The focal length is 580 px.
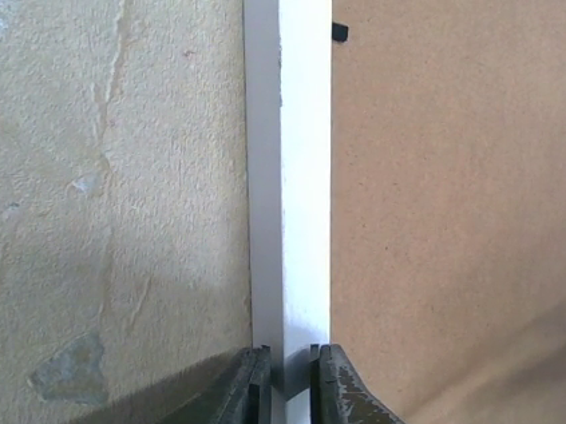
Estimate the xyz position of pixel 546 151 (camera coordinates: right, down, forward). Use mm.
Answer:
(103, -23, 219)

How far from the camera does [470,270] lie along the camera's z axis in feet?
0.652

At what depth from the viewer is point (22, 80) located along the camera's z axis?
0.377 ft

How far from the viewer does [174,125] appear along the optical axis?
5.28 inches

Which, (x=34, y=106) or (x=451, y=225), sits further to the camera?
(x=451, y=225)

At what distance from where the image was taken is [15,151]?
0.116 metres

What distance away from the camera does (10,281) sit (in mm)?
117

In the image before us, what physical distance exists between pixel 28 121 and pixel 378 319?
11.0cm

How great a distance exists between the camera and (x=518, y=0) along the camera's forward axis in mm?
194

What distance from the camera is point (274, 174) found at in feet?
0.456

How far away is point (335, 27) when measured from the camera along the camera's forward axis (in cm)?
14.9

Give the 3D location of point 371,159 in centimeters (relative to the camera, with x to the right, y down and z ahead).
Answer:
(2.5, -1.4, 16.3)

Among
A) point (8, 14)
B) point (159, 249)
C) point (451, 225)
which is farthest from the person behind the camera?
point (451, 225)

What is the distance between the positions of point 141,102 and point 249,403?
0.068 meters

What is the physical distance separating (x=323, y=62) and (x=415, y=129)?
4.4 cm

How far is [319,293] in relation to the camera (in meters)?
0.147

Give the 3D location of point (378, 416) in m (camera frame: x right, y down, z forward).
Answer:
(0.016, 0.034, 0.093)

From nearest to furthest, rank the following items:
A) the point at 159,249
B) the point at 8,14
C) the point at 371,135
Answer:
the point at 8,14, the point at 159,249, the point at 371,135

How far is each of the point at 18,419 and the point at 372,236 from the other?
101 mm

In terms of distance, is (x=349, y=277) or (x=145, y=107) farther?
(x=349, y=277)

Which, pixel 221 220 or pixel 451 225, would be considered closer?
pixel 221 220

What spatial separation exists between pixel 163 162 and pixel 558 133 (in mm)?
163
